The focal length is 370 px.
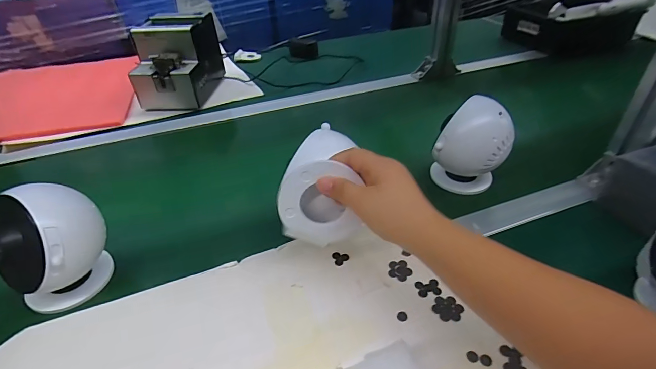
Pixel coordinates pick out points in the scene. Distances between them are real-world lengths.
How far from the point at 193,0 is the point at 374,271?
959 millimetres

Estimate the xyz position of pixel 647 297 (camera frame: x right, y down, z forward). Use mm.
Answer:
(328, 116, 375)

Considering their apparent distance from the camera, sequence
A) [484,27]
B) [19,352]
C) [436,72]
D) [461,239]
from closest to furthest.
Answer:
[461,239] < [19,352] < [436,72] < [484,27]

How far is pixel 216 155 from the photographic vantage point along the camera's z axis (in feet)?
3.848

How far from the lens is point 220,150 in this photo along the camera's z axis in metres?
1.170

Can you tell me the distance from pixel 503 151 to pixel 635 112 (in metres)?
0.184

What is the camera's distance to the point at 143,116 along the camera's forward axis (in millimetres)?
737

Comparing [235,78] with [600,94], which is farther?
[600,94]

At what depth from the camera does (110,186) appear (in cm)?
111.8

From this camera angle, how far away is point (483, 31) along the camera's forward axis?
4.258 feet

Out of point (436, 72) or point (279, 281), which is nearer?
point (279, 281)

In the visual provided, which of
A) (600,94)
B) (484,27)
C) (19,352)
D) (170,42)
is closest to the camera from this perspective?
(19,352)

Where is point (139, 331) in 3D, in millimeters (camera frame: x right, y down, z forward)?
(-183, 143, 356)

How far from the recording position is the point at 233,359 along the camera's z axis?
333mm

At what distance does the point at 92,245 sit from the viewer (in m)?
0.383

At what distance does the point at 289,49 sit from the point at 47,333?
2.653ft

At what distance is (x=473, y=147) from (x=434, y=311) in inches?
8.42

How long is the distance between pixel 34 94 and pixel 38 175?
275mm

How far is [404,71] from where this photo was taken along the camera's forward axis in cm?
101.4

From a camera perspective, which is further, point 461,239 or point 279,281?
point 279,281

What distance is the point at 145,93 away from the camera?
0.730 meters

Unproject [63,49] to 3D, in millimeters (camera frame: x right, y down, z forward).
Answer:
(-702, -357, 967)

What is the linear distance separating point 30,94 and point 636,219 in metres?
1.190
